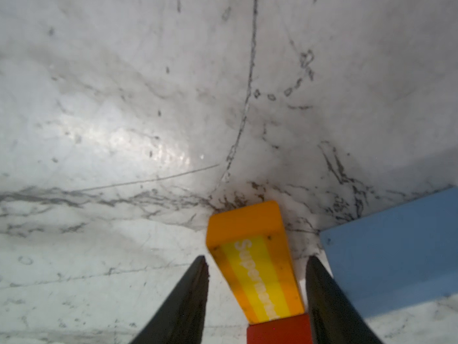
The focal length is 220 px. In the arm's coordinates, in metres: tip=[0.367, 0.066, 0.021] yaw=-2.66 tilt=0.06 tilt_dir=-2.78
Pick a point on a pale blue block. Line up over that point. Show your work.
Pale blue block: pixel (425, 251)
Going straight down, the gripper lands at: (256, 269)
Offset right in the image ≈ 0.058 m
Offset up in the image ≈ 0.024 m
Image right, in the arm's axes = (cos(yaw), sin(yaw)) = (cos(-2.66), sin(-2.66)) = (-0.886, -0.463)
Image up, in the arm's axes = (-sin(yaw), cos(yaw)) = (0.463, -0.886)
Move = offset right · image right + offset up · image up = 0.058 · (-0.886, -0.463) + 0.024 · (0.463, -0.886) = (-0.040, -0.048) m
Target = tip + move = (0.367, 0.066) + (-0.040, -0.048) = (0.327, 0.018) m
Distance to move = √((-0.040)² + (-0.048)²) = 0.062 m
Lined up already (within 0.02 m)? 0.062 ≥ 0.02, so no
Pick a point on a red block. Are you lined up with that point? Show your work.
Red block: pixel (280, 333)
Going straight down, the gripper lands at: (256, 269)
Offset right in the image ≈ 0.014 m
Offset up in the image ≈ -0.059 m
Image right, in the arm's axes = (cos(yaw), sin(yaw)) = (cos(-2.66), sin(-2.66)) = (-0.886, -0.463)
Image up, in the arm's axes = (-sin(yaw), cos(yaw)) = (0.463, -0.886)
Move = offset right · image right + offset up · image up = 0.014 · (-0.886, -0.463) + (-0.059) · (0.463, -0.886) = (-0.040, 0.046) m
Target = tip + move = (0.367, 0.066) + (-0.040, 0.046) = (0.327, 0.112) m
Distance to move = √((-0.040)² + 0.046²) = 0.061 m
Lined up (within 0.02 m)? 0.061 ≥ 0.02, so no
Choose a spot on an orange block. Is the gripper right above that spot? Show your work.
Orange block: pixel (245, 224)
Going straight down, the gripper lands at: (256, 269)
Offset right in the image ≈ -0.004 m
Offset up in the image ≈ 0.027 m
Image right, in the arm's axes = (cos(yaw), sin(yaw)) = (cos(-2.66), sin(-2.66)) = (-0.886, -0.463)
Image up, in the arm's axes = (-sin(yaw), cos(yaw)) = (0.463, -0.886)
Move = offset right · image right + offset up · image up = -0.004 · (-0.886, -0.463) + 0.027 · (0.463, -0.886) = (0.016, -0.022) m
Target = tip + move = (0.367, 0.066) + (0.016, -0.022) = (0.383, 0.044) m
Distance to move = √(0.016² + (-0.022)²) = 0.027 m
Lined up (within 0.02 m)? 0.027 ≥ 0.02, so no
